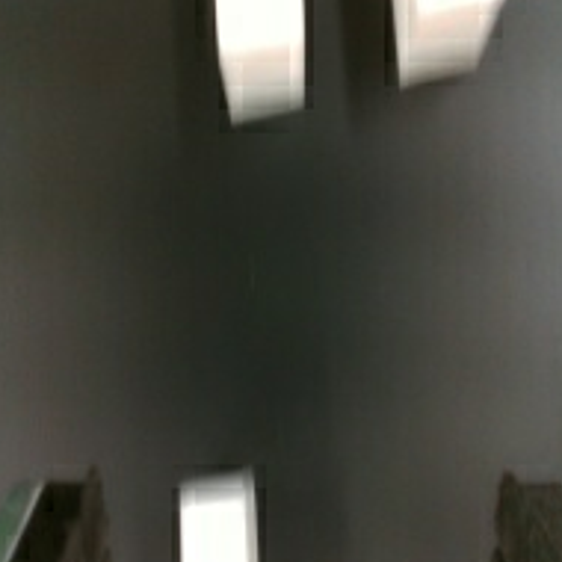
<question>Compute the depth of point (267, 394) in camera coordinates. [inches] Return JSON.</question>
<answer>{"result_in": 7.0}</answer>
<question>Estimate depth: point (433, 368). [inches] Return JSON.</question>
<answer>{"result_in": 6.9}</answer>
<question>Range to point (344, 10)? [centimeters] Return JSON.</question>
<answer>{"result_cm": 19.3}</answer>
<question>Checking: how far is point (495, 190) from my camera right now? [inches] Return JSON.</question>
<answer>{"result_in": 7.2}</answer>
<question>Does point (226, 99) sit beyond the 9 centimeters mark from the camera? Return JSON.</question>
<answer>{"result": true}</answer>
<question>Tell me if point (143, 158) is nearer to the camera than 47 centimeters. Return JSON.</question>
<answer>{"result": true}</answer>
